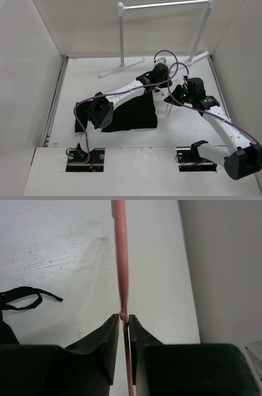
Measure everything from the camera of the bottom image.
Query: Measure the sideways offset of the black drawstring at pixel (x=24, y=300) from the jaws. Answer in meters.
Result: About 0.160 m left.
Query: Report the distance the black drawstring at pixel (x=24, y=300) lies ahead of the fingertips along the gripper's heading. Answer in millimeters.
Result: Close to 74 mm.
